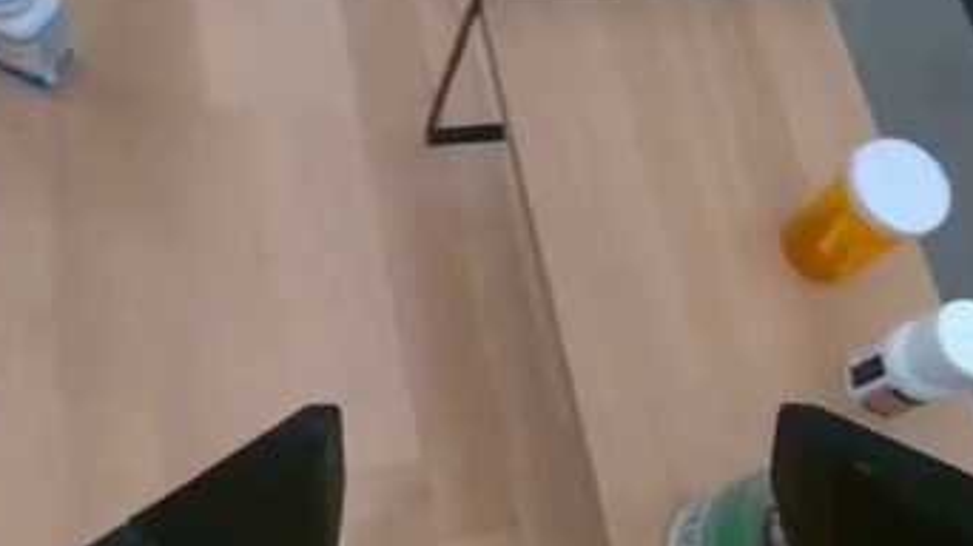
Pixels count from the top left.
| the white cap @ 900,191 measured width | 1.8 inches |
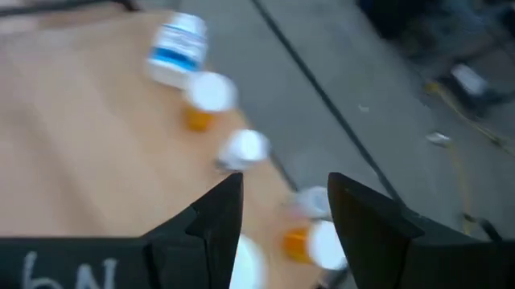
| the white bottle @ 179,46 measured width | 2.5 inches |
